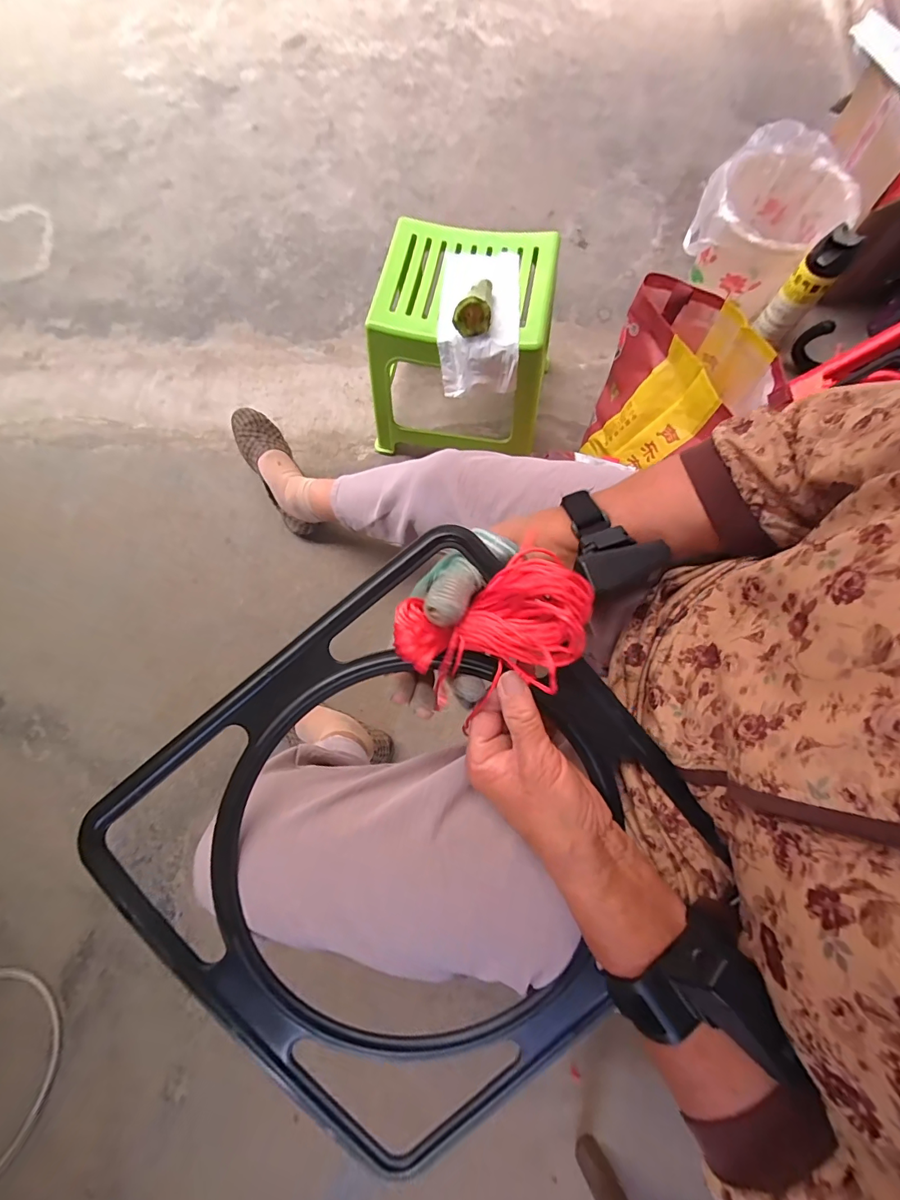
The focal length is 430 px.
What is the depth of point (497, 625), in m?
0.24
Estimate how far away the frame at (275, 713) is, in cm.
29.3
